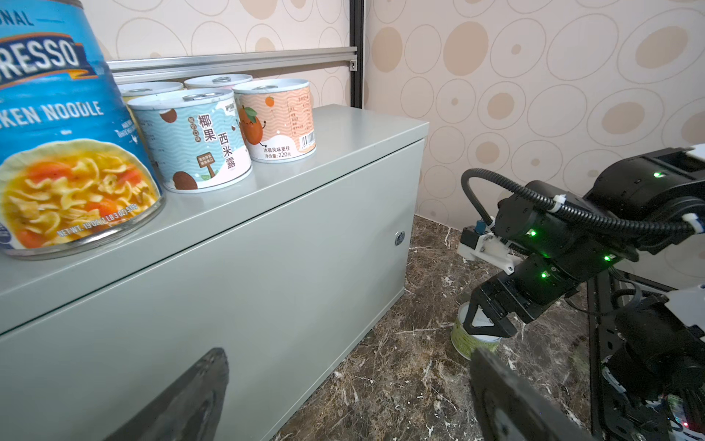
left/right shift for the taller blue Progresso can at (79, 190): Left: 5.6 inches.
lateral correction for the white lid at (209, 97): Left.
the taller blue Progresso can at (79, 190) camera range: 5.1 inches.
